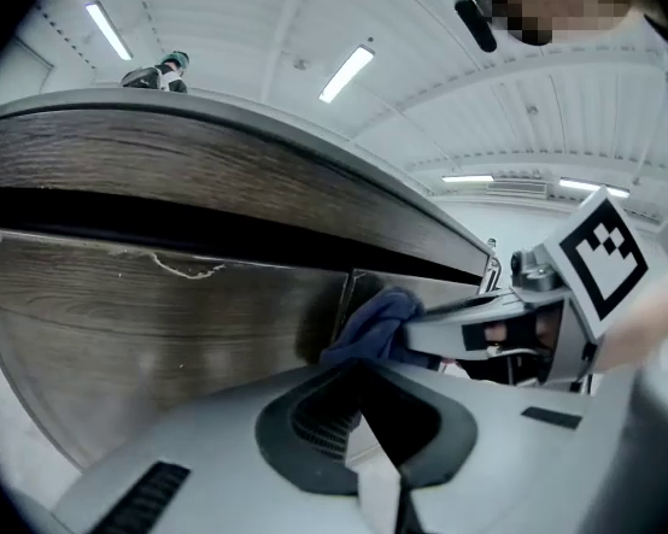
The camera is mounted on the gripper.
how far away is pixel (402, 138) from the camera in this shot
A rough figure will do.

It's 3.0 meters away.

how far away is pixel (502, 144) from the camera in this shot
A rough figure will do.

It's 1.9 meters away.

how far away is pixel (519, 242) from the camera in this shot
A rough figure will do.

It's 2.8 meters away.

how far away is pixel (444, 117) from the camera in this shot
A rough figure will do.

It's 2.0 meters away.

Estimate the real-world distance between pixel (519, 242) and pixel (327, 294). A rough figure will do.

Somewhere around 4.8 meters.

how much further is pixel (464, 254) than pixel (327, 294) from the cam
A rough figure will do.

0.1 meters, approximately.

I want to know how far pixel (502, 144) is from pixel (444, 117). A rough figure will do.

About 1.1 meters apart.

